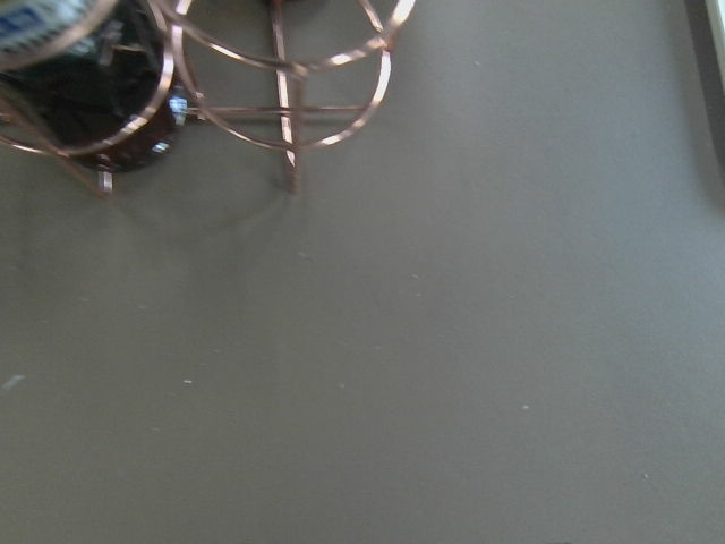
Pixel (434, 486) — depth?
I'd say 0.263 meters.
Pixel (557, 20) — depth?
I'd say 0.323 meters.
Pixel (595, 458) — depth?
I'd say 0.279 meters.
Pixel (18, 503) — depth?
I'd say 0.232 meters.
